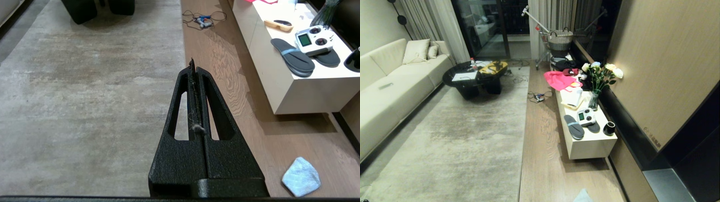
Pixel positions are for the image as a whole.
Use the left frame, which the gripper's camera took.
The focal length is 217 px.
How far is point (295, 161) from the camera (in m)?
1.081
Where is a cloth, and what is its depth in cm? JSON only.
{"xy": [301, 177], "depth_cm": 102.7}
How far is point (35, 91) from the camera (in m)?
1.442
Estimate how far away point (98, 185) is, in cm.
105.5
